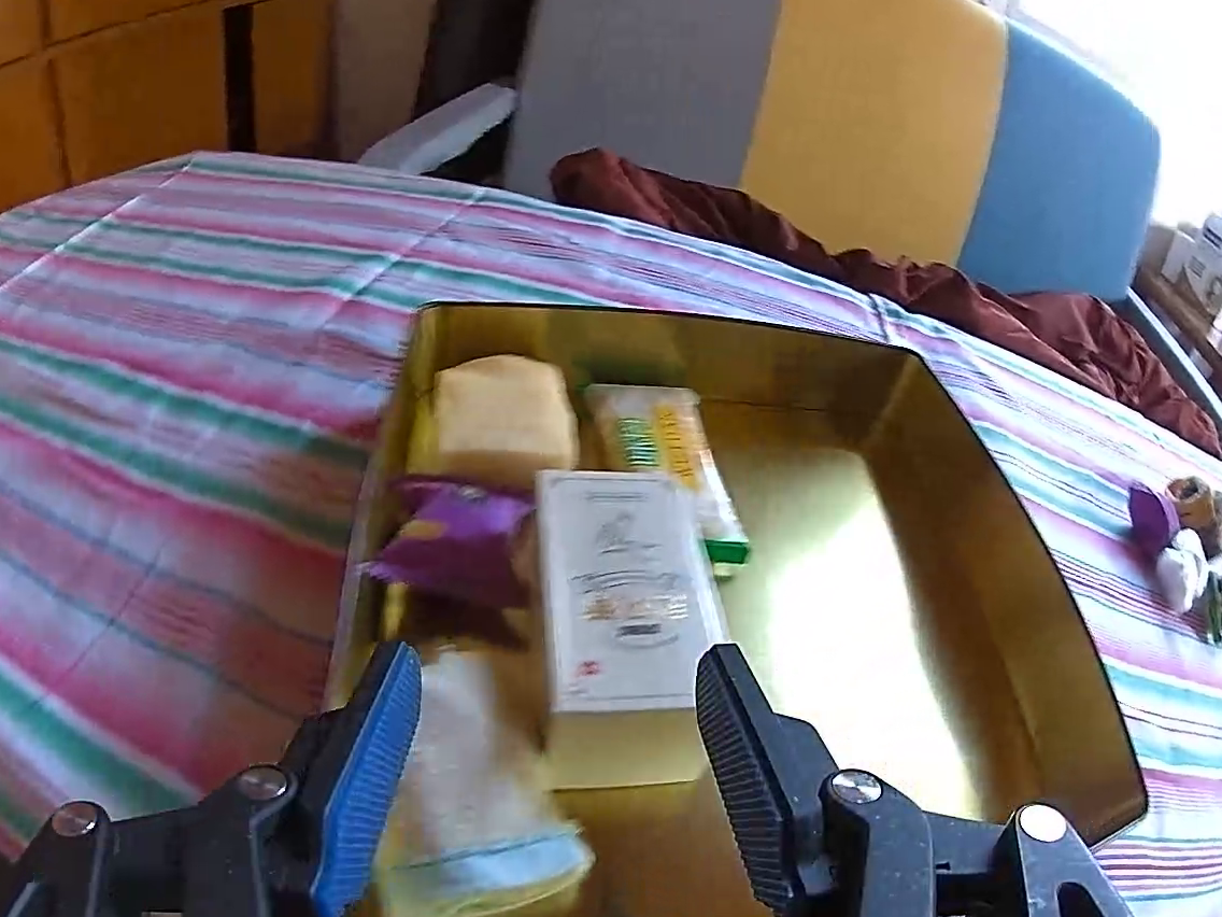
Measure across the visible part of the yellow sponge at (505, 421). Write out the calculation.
Actual size: about 6.0 cm
Endpoints: (432, 417), (576, 426)
Size in the image = sqrt((576 - 432)^2 + (426 - 417)^2) = 144 px
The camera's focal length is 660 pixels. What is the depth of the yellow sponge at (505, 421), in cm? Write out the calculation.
Distance = focal length * actual size / size in the image = 660 * 6.0 / 144 = 27.5 cm
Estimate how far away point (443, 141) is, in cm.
72.9
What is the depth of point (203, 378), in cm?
33.0
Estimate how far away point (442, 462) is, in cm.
26.1
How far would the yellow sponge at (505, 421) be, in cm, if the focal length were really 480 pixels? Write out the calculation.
Distance = focal length * actual size / size in the image = 480 * 6.0 / 144 = 20.0 cm
